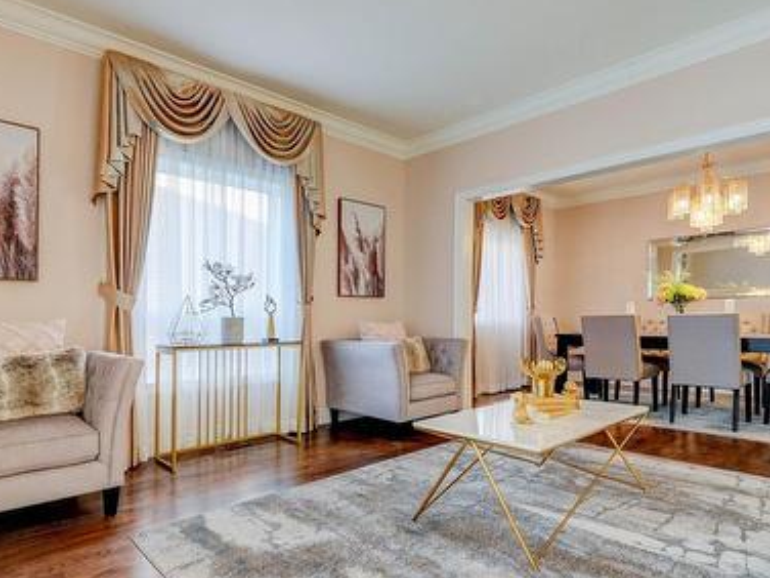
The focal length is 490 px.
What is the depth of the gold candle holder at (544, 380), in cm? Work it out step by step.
Edges: (523, 367), (566, 367)
Actual size ≈ 23.7 cm
Size in the image = 566 − 523 = 43 px
Distance = focal length × actual size ÷ size in the image = 490 × 23.7 ÷ 43 = 270.1 cm
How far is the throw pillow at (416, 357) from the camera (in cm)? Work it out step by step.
Edges: (412, 336), (421, 373)
Actual size ≈ 34.0 cm
Size in the image = √((421 − 412)² + (373 − 336)²) = 38 px
Distance = focal length × actual size ÷ size in the image = 490 × 34.0 ÷ 38 = 438.4 cm
